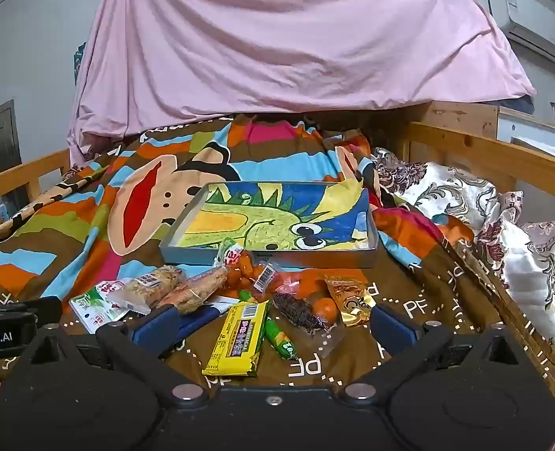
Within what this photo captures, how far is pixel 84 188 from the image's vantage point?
686 millimetres

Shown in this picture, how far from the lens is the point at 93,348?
0.069 metres

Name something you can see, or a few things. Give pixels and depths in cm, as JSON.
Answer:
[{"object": "yellow bar", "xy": [238, 334], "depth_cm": 29.6}, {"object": "floral quilt", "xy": [508, 240], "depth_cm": 28.7}, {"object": "pink sheet", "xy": [271, 43], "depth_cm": 74.8}, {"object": "shallow tray", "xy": [370, 254], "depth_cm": 41.4}, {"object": "dark packet", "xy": [298, 313], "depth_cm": 32.1}, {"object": "green stick", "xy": [280, 336], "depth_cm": 29.4}]

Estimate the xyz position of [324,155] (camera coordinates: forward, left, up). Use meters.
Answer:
(0.737, -0.122, 0.180)

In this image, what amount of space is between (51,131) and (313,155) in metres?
1.290

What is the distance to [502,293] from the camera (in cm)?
25.5

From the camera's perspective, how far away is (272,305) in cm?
35.8

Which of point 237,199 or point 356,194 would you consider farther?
point 237,199

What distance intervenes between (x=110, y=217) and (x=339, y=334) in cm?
50.3

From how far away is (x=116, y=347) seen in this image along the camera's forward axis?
67 millimetres

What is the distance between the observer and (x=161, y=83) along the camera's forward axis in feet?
2.830

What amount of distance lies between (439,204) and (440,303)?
0.820 ft

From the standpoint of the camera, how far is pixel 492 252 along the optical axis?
11.34 inches

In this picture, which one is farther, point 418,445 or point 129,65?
point 129,65

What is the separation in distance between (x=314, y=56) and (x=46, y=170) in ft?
2.839

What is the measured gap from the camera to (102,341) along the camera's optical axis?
0.230 ft

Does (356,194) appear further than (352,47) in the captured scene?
No

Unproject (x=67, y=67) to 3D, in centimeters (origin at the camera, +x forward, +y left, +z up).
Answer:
(97.4, 98.5, 76.0)
